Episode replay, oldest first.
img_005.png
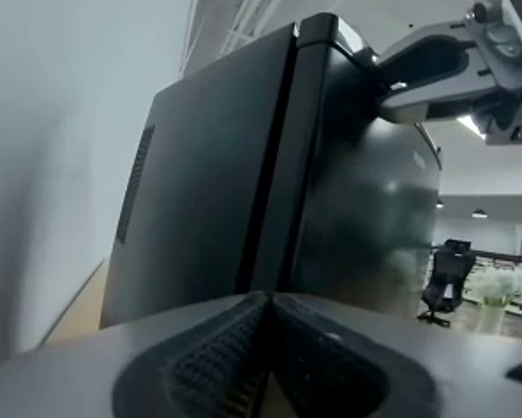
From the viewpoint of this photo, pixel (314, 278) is 18.3 cm away.
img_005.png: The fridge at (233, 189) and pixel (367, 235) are 12.3 cm apart.
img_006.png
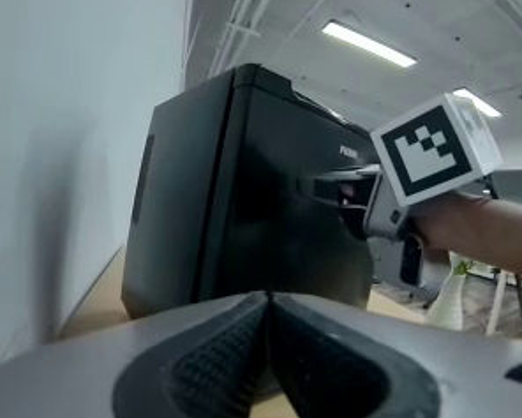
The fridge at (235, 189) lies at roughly 30.5 cm from the camera.
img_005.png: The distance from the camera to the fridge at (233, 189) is 21.4 cm.
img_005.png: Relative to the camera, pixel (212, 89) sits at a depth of 27.6 cm.
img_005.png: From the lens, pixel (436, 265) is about 280.3 cm away.
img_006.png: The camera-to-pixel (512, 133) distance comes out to 367.6 cm.
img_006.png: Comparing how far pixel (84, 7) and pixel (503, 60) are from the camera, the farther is pixel (503, 60).
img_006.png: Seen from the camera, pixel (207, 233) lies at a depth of 32.0 cm.
